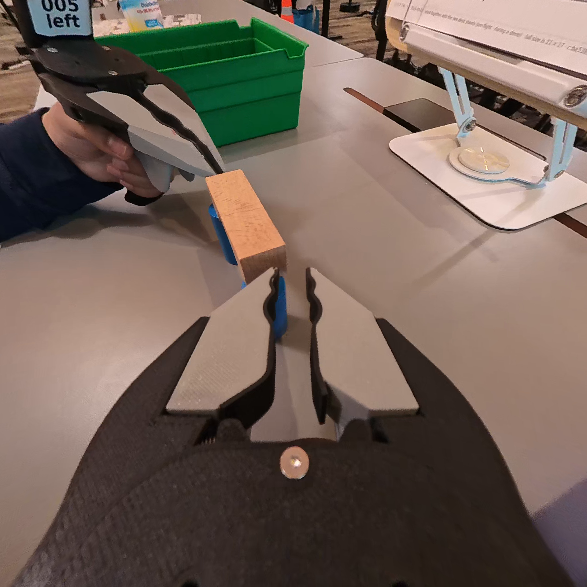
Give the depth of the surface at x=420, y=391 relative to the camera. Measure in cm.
6.8 cm
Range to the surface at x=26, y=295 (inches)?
9.4 in
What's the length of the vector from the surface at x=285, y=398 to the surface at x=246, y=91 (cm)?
39.8 cm
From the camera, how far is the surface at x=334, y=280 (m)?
0.243 m
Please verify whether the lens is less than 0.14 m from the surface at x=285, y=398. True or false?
false
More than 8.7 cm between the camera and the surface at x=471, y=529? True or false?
false
